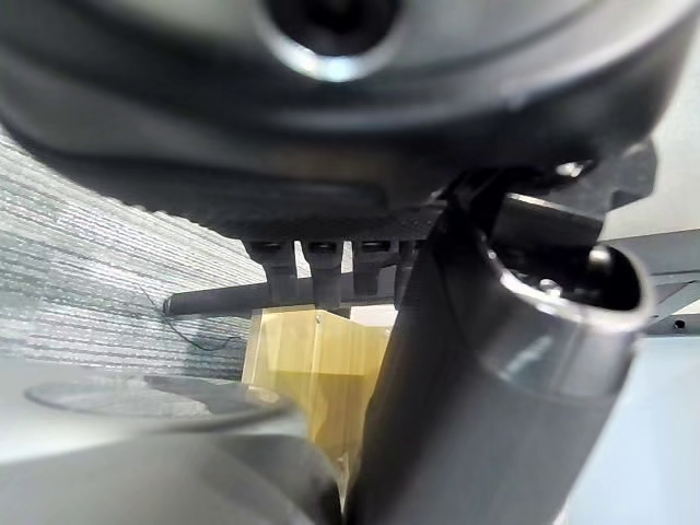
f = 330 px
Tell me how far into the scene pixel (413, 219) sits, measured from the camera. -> About 8.4 cm.
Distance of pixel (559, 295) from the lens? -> About 6.2 cm.
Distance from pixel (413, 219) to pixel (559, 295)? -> About 3.7 cm.
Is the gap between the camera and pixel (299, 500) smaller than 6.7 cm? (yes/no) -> No.
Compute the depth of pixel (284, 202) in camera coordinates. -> About 6.4 cm.
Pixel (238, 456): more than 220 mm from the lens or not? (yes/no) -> No.
